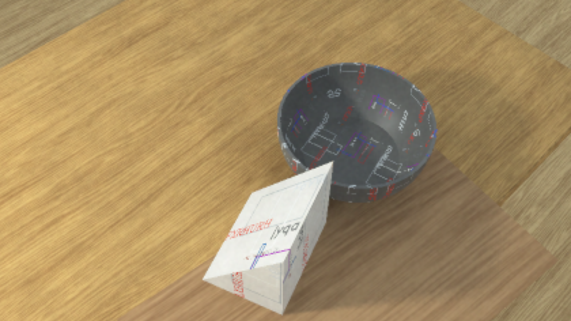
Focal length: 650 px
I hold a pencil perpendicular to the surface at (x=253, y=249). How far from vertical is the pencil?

53°.

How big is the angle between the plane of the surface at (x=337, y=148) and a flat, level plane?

0°.

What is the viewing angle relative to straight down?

35°.

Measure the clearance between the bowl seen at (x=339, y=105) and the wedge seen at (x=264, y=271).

0.5 cm.

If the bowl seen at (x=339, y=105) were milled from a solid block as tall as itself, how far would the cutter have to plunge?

6.9 cm.

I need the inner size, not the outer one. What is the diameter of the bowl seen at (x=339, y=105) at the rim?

18.1 cm.

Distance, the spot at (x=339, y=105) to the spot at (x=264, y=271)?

29.3 cm.

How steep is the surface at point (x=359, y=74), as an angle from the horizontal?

84°.

